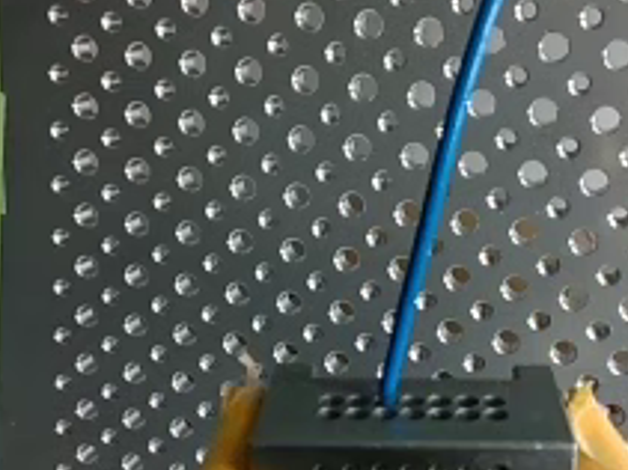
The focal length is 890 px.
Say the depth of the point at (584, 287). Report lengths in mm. 295 mm
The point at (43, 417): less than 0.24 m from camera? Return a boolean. false
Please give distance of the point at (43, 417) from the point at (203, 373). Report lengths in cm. 7.6 cm
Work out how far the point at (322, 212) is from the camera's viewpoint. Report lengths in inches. 12.5 in
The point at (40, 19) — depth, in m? 0.330 m
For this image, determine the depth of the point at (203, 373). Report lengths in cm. 34.6 cm
